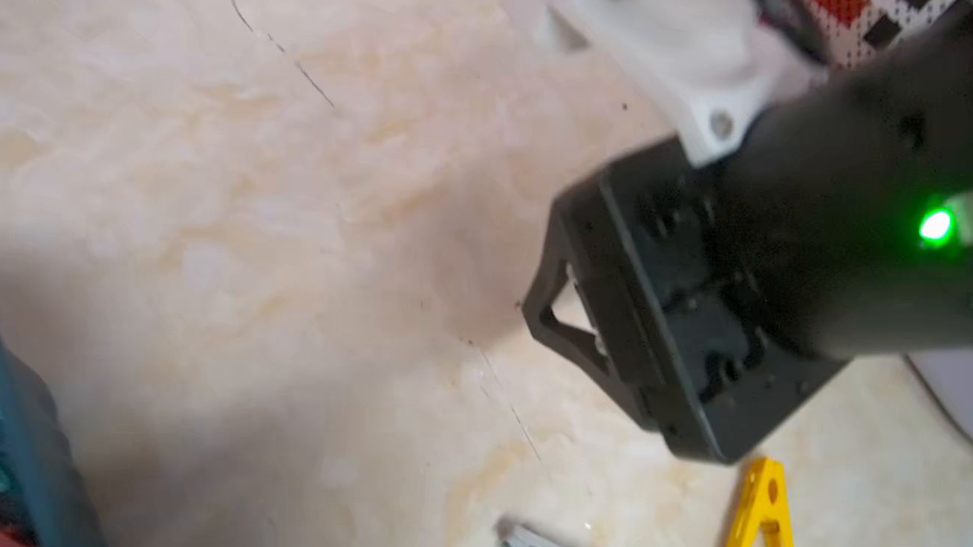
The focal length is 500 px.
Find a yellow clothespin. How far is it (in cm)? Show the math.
Pixel: (762, 513)
Edge pixels: (730, 533), (791, 526)
Span in the image = sqrt((791 - 730)^2 + (533 - 526)^2) = 61 px
Actual span: about 2.9 cm
Depth = focal length * actual span / span in the image = 500 * 2.9 / 61 = 23.8 cm
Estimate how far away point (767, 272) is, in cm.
11.1
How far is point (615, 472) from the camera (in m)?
0.24
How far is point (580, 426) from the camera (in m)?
0.25
